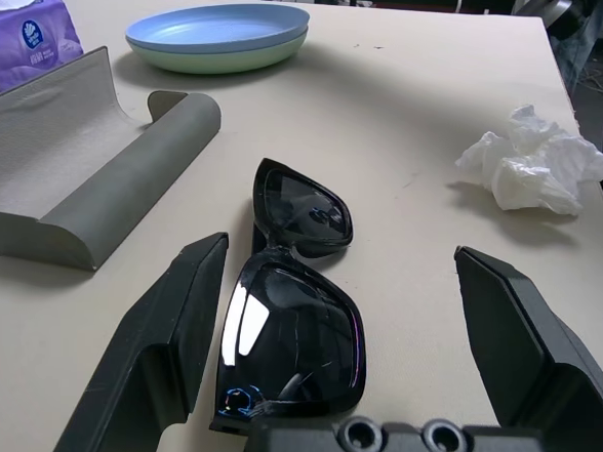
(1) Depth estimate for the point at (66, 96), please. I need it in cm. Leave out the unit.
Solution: 25.1
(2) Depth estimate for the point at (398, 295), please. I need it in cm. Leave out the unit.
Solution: 17.2
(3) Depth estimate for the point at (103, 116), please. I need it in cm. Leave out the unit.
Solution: 28.7
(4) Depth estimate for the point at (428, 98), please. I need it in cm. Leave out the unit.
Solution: 33.7
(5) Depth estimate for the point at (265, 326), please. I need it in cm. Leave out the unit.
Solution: 14.1
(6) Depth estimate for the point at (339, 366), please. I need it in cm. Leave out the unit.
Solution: 13.7
